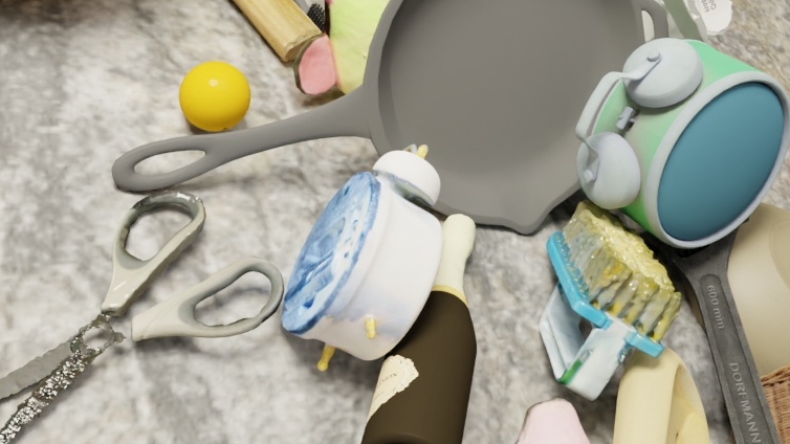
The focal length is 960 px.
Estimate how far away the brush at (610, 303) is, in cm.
56.7
